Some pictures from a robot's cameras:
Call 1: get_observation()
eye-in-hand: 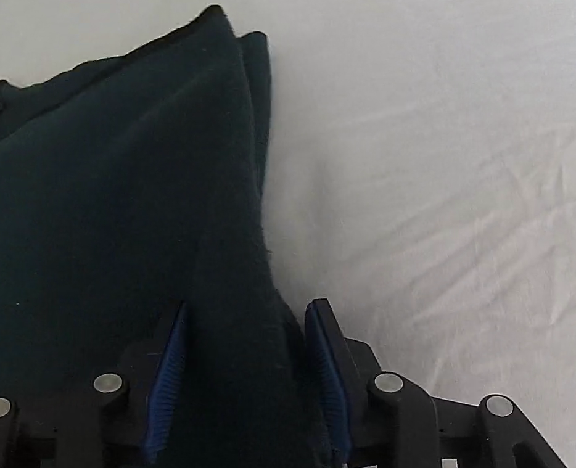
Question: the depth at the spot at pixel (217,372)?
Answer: roughly 0.109 meters

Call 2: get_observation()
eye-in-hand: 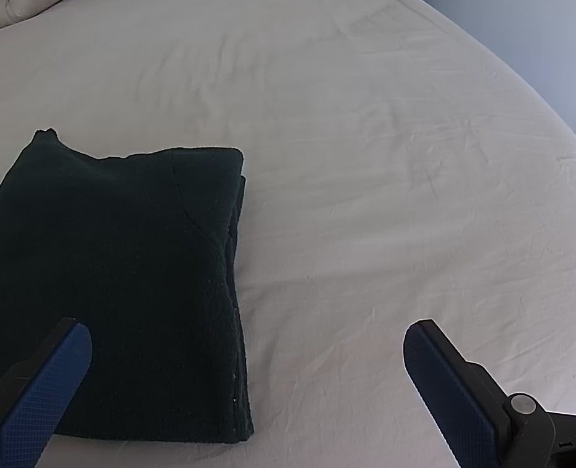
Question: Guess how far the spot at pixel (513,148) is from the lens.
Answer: roughly 0.390 meters

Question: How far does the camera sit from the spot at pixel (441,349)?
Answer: roughly 0.091 meters

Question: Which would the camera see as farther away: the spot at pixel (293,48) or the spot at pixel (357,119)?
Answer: the spot at pixel (293,48)

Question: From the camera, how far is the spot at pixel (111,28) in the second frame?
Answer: roughly 0.666 meters

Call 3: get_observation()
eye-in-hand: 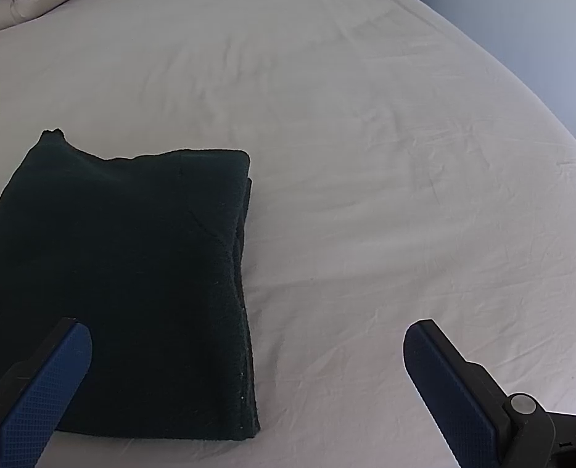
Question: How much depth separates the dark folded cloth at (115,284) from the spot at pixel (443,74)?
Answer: roughly 0.291 meters

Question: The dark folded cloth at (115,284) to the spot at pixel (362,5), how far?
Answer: roughly 0.826 meters

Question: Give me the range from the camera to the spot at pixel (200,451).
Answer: roughly 0.194 meters

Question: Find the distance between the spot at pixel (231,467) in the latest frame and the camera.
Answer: roughly 0.191 meters

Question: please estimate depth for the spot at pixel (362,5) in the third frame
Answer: roughly 0.762 meters

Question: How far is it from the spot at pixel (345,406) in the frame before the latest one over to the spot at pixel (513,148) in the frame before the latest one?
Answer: roughly 0.356 meters

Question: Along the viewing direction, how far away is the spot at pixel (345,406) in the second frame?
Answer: roughly 0.215 meters

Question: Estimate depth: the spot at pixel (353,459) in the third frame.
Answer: roughly 0.197 meters

